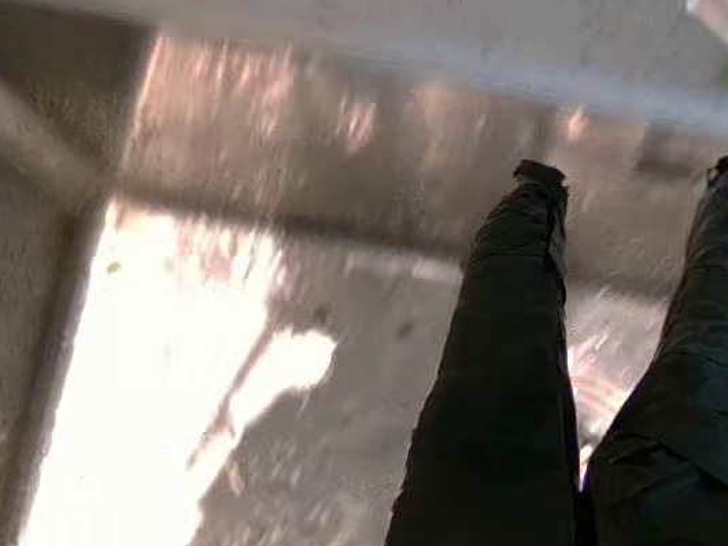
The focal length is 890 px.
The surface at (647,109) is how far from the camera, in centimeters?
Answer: About 23.2cm.
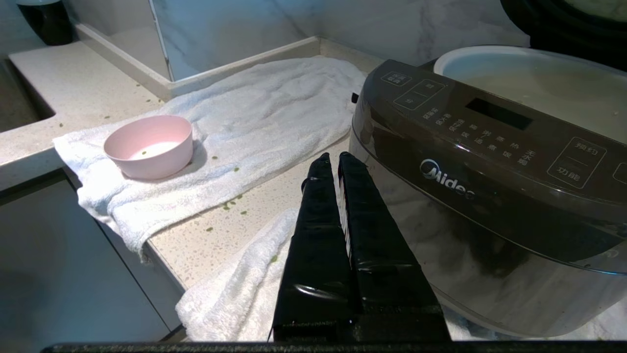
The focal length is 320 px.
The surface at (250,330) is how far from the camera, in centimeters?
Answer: About 28.7cm.
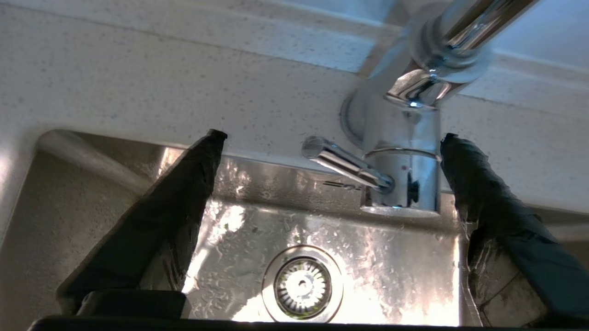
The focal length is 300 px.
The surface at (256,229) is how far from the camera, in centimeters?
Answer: About 42.3cm.
